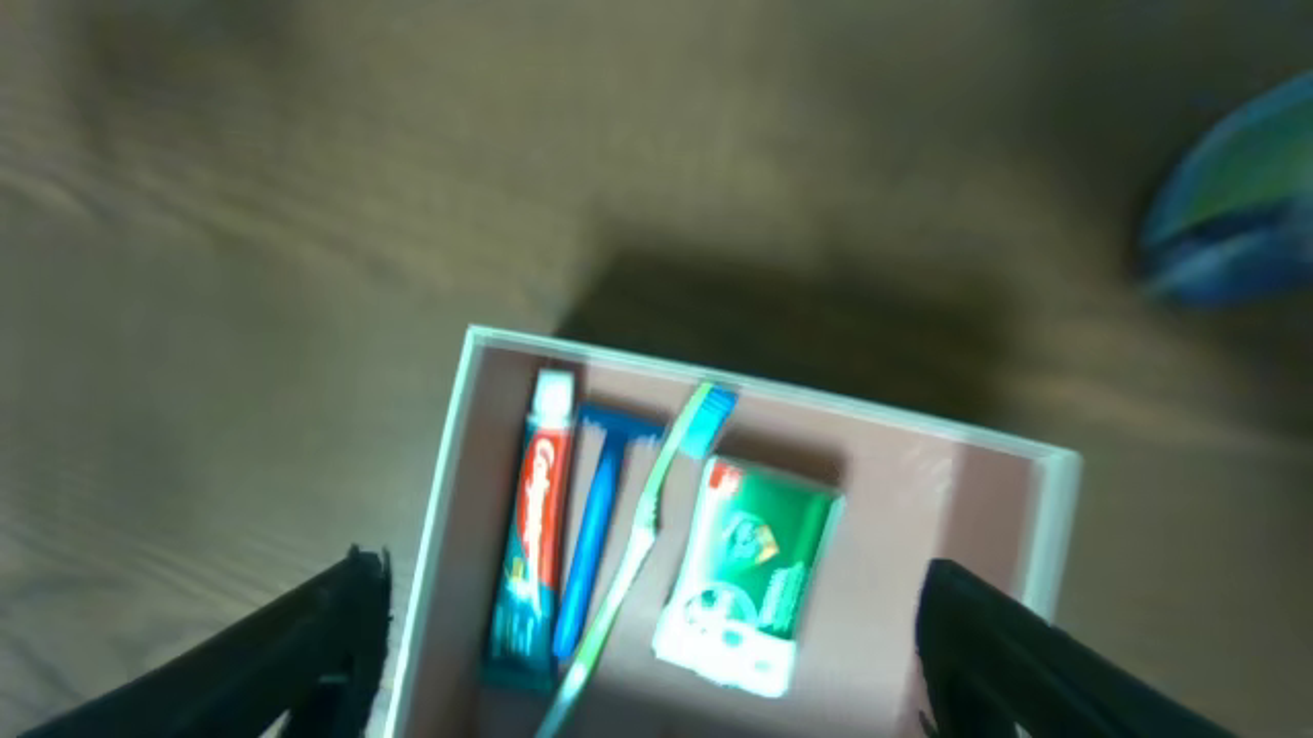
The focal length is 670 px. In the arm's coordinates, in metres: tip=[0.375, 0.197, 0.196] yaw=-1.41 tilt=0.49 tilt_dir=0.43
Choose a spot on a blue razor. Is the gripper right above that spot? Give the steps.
Blue razor: at (626, 431)
Going straight down, the gripper lands at: (714, 472)
Gap right in the image ≈ -0.039 m
Gap up in the image ≈ 0.015 m
Image right, in the arm's axes = (cos(yaw), sin(yaw)) = (cos(-1.41), sin(-1.41)) = (0.160, -0.987)
Image up, in the arm's axes = (-sin(yaw), cos(yaw)) = (0.987, 0.160)
Move = gap right × image right + gap up × image up = -0.039 × (0.160, -0.987) + 0.015 × (0.987, 0.160) = (0.009, 0.041) m
Target = tip + move = (0.375, 0.197) + (0.009, 0.041) = (0.384, 0.238) m
Distance to move = √(0.009² + 0.041²) = 0.042 m
Lined up (within 0.02 m)? 0.042 ≥ 0.02, so no
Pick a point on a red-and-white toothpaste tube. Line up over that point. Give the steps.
Red-and-white toothpaste tube: at (518, 659)
Going straight down, the gripper lands at: (714, 472)
Gap right in the image ≈ -0.088 m
Gap up in the image ≈ -0.088 m
Image right, in the arm's axes = (cos(yaw), sin(yaw)) = (cos(-1.41), sin(-1.41)) = (0.160, -0.987)
Image up, in the arm's axes = (-sin(yaw), cos(yaw)) = (0.987, 0.160)
Move = gap right × image right + gap up × image up = -0.088 × (0.160, -0.987) + (-0.088) × (0.987, 0.160) = (-0.101, 0.073) m
Target = tip + move = (0.375, 0.197) + (-0.101, 0.073) = (0.274, 0.270) m
Distance to move = √((-0.101)² + 0.073²) = 0.125 m
Lined up before moving (within 0.02 m)? 0.125 ≥ 0.02, so no
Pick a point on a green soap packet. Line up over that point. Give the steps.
Green soap packet: at (764, 513)
Going straight down, the gripper lands at: (714, 472)
Gap right in the image ≈ 0.020 m
Gap up in the image ≈ -0.015 m
Image right, in the arm's axes = (cos(yaw), sin(yaw)) = (cos(-1.41), sin(-1.41)) = (0.160, -0.987)
Image up, in the arm's axes = (-sin(yaw), cos(yaw)) = (0.987, 0.160)
Move = gap right × image right + gap up × image up = 0.020 × (0.160, -0.987) + (-0.015) × (0.987, 0.160) = (-0.012, -0.022) m
Target = tip + move = (0.375, 0.197) + (-0.012, -0.022) = (0.363, 0.175) m
Distance to move = √((-0.012)² + (-0.022)²) = 0.025 m
Lined up before moving (within 0.02 m)? 0.025 ≥ 0.02, so no
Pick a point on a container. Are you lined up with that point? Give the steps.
Container: at (959, 490)
Going straight down, the gripper lands at: (714, 472)
Gap right in the image ≈ 0.102 m
Gap up in the image ≈ -0.007 m
Image right, in the arm's axes = (cos(yaw), sin(yaw)) = (cos(-1.41), sin(-1.41)) = (0.160, -0.987)
Image up, in the arm's axes = (-sin(yaw), cos(yaw)) = (0.987, 0.160)
Move = gap right × image right + gap up × image up = 0.102 × (0.160, -0.987) + (-0.007) × (0.987, 0.160) = (0.009, -0.102) m
Target = tip + move = (0.375, 0.197) + (0.009, -0.102) = (0.384, 0.095) m
Distance to move = √(0.009² + (-0.102)²) = 0.102 m
Lined up (within 0.02 m)? 0.102 ≥ 0.02, so no
